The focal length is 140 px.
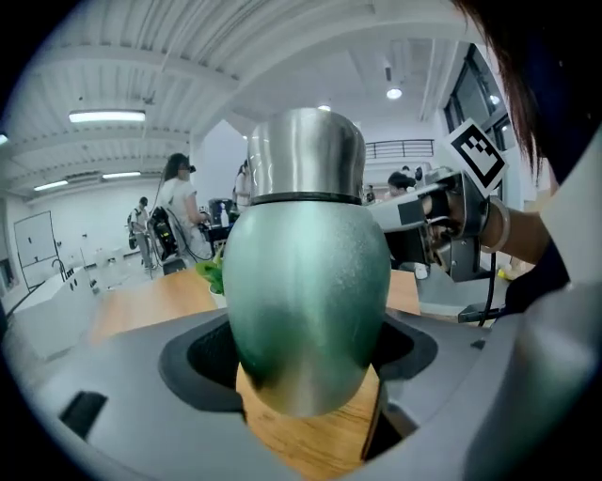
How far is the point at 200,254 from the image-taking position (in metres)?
1.205

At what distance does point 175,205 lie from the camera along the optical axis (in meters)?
1.012

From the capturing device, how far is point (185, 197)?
1.036m

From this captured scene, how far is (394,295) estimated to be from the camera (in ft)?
1.278

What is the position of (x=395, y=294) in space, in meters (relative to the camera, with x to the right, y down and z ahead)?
(0.299, 0.180, 0.392)

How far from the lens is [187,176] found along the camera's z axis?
1091 millimetres

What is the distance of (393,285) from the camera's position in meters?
0.443

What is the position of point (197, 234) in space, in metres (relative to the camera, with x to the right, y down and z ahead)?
(-0.991, -0.040, 1.161)

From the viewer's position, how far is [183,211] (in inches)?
41.67

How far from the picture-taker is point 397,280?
1.534 ft

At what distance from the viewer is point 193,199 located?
108.0cm
